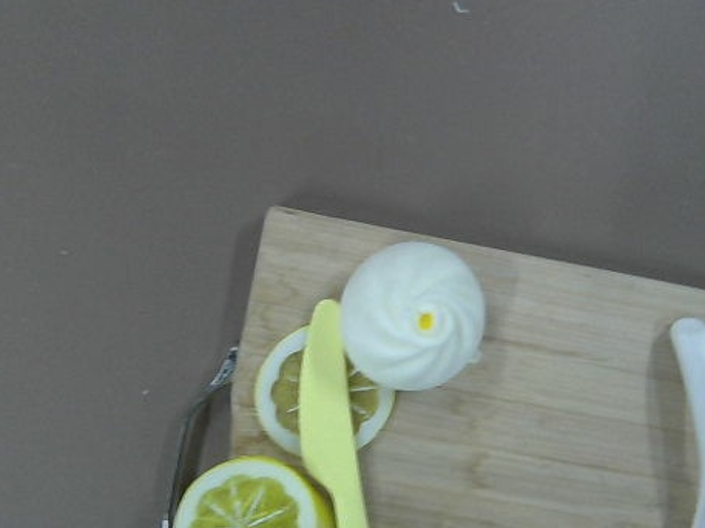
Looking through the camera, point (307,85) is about 0.318 m away.
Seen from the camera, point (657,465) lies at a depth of 0.314 m.
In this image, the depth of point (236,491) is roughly 0.287 m.
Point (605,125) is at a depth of 0.326 m.
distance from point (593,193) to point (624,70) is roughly 0.057 m
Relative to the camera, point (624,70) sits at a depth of 0.326 m.
